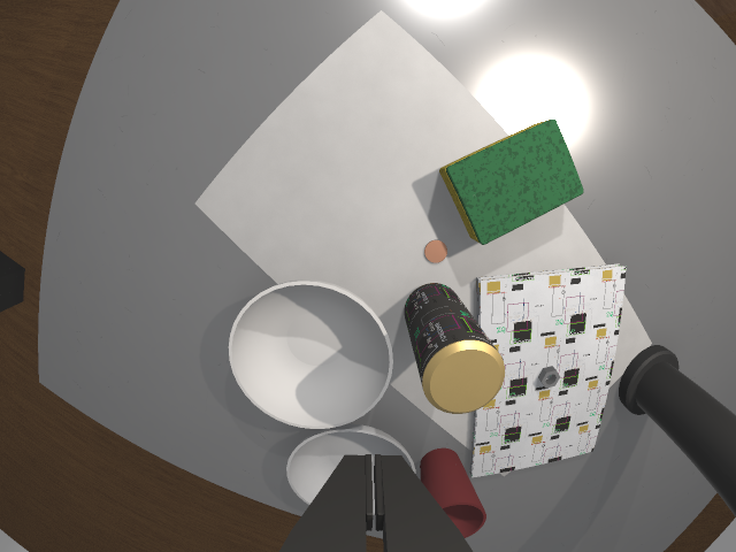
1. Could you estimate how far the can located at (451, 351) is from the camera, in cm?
21.3 centimetres.
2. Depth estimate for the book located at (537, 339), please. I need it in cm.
34.4 centimetres.
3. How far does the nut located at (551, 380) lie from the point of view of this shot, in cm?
35.2 centimetres.
